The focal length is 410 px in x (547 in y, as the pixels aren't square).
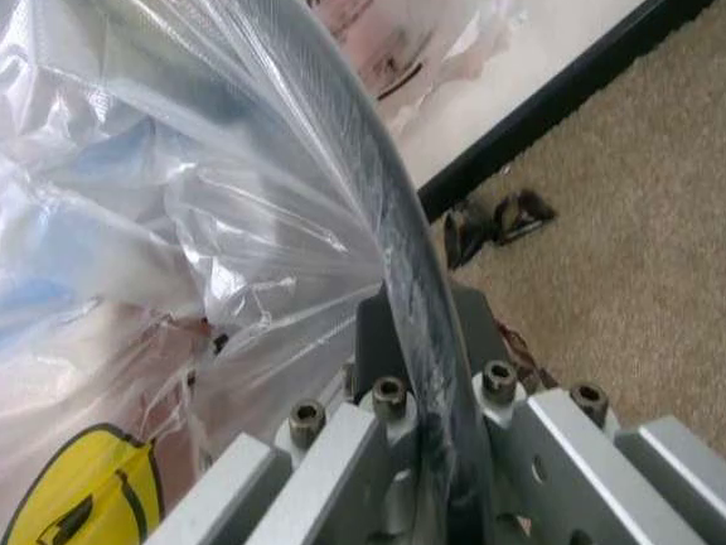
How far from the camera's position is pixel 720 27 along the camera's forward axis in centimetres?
38.5

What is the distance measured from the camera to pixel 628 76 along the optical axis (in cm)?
42.2

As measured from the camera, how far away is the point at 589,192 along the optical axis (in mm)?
425

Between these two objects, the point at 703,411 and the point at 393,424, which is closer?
the point at 393,424

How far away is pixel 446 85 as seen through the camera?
1.341 ft

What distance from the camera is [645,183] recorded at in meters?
0.39

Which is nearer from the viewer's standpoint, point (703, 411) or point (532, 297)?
point (703, 411)

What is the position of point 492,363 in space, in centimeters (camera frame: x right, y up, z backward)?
(3.0, -1.6, -9.4)

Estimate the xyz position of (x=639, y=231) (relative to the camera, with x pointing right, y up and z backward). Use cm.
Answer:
(26.7, 3.0, -38.9)

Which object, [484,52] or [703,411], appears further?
[703,411]

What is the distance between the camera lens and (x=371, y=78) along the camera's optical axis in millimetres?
292

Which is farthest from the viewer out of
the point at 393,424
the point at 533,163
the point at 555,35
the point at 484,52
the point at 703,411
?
the point at 533,163

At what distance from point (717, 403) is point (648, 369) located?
50 millimetres

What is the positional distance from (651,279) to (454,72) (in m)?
0.24

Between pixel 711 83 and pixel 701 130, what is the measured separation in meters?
0.04

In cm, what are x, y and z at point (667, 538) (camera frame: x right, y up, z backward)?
(4.2, -2.7, -5.5)

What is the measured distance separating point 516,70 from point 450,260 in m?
0.17

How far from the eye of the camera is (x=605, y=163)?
42.1 cm

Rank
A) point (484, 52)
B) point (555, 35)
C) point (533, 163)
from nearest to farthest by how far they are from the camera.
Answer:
point (484, 52), point (555, 35), point (533, 163)

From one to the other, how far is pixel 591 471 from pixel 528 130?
443mm

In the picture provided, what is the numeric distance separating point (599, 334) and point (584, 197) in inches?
4.36

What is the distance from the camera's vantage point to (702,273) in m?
0.35

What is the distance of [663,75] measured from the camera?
1.327 ft
